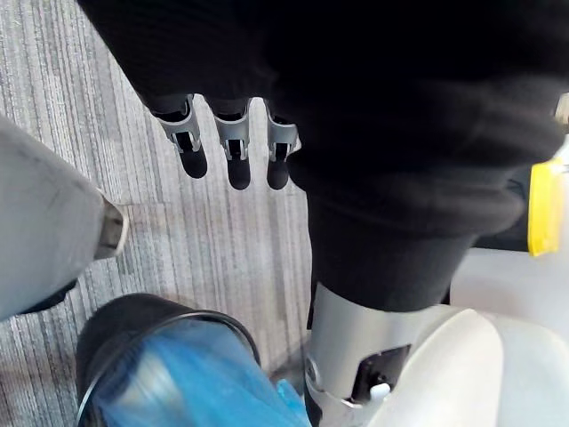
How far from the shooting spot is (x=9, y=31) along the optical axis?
36.4 centimetres

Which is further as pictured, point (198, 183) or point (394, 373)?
point (198, 183)

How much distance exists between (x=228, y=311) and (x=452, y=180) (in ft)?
2.038

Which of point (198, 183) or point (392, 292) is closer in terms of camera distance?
point (392, 292)

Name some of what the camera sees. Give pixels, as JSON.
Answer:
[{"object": "bin", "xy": [133, 320]}]

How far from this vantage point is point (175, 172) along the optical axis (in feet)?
1.708

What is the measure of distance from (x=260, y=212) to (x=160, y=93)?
57.2cm

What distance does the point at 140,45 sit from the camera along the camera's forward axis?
68mm

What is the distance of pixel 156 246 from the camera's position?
1.654 feet

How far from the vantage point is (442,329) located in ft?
1.866

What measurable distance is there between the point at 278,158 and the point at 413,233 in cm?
11.4

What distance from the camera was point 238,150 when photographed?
0.549ft

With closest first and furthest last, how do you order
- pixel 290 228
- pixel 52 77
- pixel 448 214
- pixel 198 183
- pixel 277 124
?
pixel 448 214 < pixel 277 124 < pixel 52 77 < pixel 198 183 < pixel 290 228

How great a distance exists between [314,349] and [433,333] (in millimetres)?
588

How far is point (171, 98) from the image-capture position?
0.094m

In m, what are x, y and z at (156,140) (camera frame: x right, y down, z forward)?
(-0.247, -0.155, 0.496)

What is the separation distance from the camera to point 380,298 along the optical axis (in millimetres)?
71

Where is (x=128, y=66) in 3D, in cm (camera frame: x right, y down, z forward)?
(-4.7, -4.6, 7.8)
